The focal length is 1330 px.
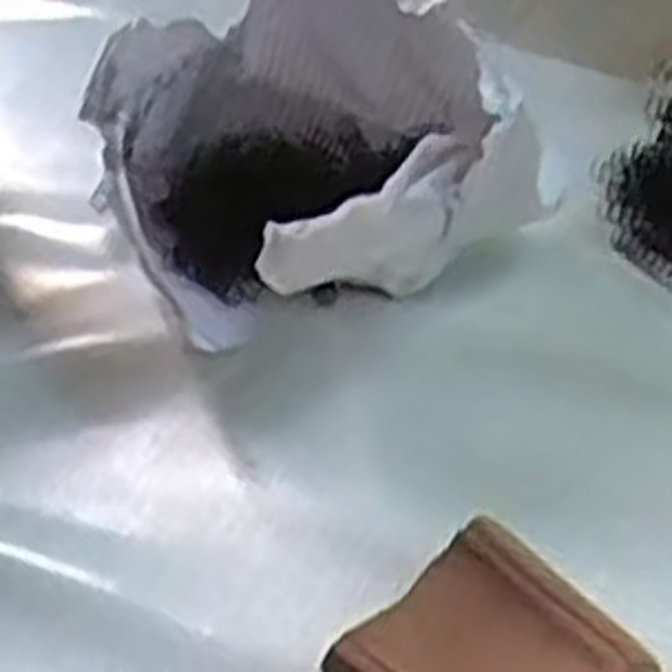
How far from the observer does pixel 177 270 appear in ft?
2.182

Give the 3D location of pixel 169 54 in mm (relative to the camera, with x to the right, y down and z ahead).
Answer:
(-87, -147, 687)

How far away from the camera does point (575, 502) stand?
0.533 metres

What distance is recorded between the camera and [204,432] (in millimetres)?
600

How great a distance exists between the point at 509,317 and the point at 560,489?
4.50 inches

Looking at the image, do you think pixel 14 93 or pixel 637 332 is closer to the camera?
pixel 637 332

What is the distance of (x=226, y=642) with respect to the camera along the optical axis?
1.710ft

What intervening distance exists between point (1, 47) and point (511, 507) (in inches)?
24.25

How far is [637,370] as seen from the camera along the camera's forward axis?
0.598m

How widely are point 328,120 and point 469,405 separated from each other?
222 millimetres

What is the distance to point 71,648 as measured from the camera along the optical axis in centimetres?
52.8

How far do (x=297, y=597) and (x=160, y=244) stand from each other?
22.0 cm

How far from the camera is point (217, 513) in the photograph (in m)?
0.568

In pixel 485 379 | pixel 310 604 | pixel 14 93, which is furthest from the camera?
pixel 14 93

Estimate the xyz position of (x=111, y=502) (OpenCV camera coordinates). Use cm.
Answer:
(-9.8, 7.3, 58.3)

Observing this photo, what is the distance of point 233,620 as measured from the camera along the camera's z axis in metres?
0.528

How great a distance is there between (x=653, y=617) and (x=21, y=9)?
71.9 cm

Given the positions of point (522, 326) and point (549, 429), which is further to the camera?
point (522, 326)

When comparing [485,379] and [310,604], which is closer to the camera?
[310,604]

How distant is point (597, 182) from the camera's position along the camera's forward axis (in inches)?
27.80

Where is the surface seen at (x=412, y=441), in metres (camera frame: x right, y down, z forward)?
(0.033, 0.045, 0.573)

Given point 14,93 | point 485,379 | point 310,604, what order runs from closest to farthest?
point 310,604
point 485,379
point 14,93

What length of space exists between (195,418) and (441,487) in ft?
0.405
